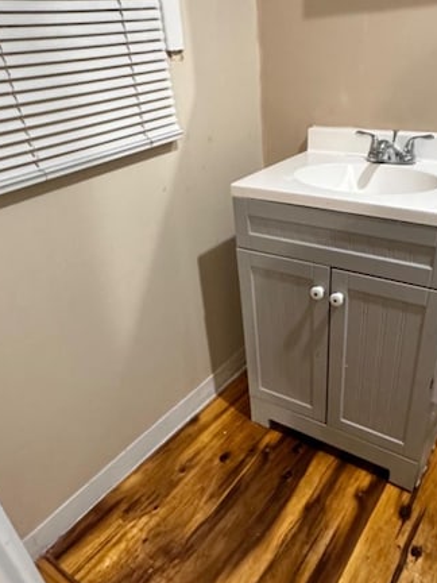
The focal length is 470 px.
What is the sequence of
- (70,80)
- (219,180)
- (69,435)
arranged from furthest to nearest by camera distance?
(219,180) > (69,435) > (70,80)

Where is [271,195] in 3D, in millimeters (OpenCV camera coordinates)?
(142, -237, 1195)

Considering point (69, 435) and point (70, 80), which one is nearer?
point (70, 80)

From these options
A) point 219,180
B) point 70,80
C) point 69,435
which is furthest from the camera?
point 219,180

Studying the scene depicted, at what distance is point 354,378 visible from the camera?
1266 millimetres

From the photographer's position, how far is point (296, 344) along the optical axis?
1.36 m

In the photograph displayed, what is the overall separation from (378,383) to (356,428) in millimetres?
189

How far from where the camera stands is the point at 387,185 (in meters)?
1.36

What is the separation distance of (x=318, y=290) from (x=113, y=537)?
0.90 metres

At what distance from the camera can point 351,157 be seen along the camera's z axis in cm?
147

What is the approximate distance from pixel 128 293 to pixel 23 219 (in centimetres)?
37

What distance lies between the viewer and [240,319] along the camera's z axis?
1.85 m

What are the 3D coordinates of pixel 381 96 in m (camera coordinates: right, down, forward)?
(0.49, -0.57, 1.38)

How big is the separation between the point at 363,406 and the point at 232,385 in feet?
2.19

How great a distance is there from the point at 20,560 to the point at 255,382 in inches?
38.9

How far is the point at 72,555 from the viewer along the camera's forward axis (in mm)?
1275

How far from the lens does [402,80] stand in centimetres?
133

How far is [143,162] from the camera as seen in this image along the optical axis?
4.32 ft

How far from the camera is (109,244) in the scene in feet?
4.21

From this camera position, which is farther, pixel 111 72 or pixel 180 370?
pixel 180 370

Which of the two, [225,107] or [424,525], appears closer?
[424,525]

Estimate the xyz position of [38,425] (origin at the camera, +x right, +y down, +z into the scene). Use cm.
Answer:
(-45, 35, 122)

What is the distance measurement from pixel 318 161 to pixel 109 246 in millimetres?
712
